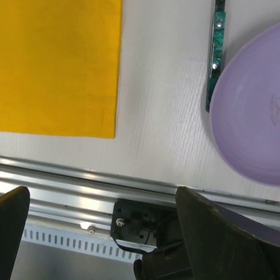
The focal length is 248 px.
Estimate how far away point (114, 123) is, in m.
0.341
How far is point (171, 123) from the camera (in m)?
0.332
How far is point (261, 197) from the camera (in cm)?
34.9
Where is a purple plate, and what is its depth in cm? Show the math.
Pixel: (269, 108)
Opposite edges: (259, 34), (259, 182)
Span in the image = 182 − 34 = 148 px
Physical span ≈ 18.0 cm
Distance = focal length × physical span ÷ span in the image = 248 × 18.0 ÷ 148 = 30.2 cm
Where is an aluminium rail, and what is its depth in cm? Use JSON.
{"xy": [32, 183], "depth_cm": 39.6}
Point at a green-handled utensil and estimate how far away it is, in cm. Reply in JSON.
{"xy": [216, 50], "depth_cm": 28.8}
